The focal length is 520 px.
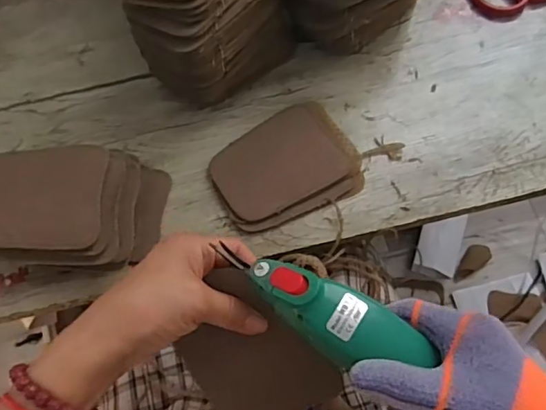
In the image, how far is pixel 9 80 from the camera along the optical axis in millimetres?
549

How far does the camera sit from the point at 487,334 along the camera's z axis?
29.3 cm

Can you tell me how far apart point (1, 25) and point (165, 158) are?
10.45 inches

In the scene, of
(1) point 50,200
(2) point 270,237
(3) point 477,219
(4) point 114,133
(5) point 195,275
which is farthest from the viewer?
(3) point 477,219

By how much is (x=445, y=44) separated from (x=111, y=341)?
0.449 meters

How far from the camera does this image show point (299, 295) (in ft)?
1.013

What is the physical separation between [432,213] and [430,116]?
0.106m

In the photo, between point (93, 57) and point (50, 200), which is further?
point (93, 57)

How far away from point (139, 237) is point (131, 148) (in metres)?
0.097

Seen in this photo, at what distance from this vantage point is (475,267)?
101.6 centimetres

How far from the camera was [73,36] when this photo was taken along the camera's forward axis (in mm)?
571

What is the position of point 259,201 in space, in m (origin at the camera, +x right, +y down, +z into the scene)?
(-0.013, -0.003, 0.471)

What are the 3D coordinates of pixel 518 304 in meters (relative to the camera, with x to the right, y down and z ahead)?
(0.460, 0.186, 0.967)

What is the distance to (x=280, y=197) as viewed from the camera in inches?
18.56

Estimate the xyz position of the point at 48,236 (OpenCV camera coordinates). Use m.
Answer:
(-0.178, 0.025, 0.414)

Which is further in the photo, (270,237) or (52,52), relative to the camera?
(52,52)

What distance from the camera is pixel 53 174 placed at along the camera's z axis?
429 mm

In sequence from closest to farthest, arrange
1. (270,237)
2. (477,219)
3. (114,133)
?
1. (270,237)
2. (114,133)
3. (477,219)

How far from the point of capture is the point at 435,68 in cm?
53.6

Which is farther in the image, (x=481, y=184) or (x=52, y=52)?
(x=52, y=52)

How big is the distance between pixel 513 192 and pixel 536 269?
2.036 ft

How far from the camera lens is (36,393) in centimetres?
27.8

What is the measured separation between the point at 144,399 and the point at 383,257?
2.231 ft
